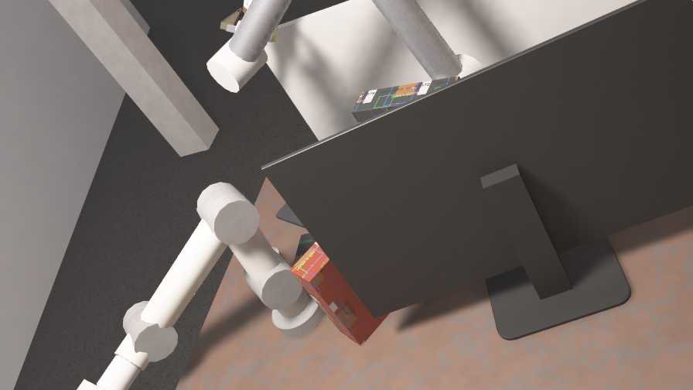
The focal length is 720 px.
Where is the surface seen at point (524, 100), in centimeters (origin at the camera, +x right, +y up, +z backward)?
(23.9, 12.6, -96.8)

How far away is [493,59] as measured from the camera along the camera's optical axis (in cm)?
182.2

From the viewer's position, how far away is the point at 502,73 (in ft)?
3.081

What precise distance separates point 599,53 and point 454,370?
1.824 ft

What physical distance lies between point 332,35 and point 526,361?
3.488ft

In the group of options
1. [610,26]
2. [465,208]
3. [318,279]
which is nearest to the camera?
[610,26]

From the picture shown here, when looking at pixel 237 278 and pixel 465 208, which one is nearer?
pixel 465 208

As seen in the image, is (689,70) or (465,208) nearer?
(689,70)

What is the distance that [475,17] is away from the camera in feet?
5.733

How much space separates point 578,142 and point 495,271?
270 millimetres

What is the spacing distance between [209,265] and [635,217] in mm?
726

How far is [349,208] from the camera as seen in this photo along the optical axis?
42.67 inches

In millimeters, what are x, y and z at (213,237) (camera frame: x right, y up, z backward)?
(-235, -74, -1268)

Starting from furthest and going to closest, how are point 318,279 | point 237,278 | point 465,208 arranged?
point 237,278
point 318,279
point 465,208

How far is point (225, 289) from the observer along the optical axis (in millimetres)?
1630

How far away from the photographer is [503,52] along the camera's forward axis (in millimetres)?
1800

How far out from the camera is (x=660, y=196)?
108.3 centimetres

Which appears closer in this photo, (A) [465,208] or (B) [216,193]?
(A) [465,208]

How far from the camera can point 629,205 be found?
1.092m

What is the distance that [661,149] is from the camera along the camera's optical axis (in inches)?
40.37

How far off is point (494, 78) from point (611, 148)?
216 mm

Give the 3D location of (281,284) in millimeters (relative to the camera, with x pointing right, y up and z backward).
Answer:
(-121, -166, -1336)

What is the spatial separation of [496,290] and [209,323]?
2.153ft
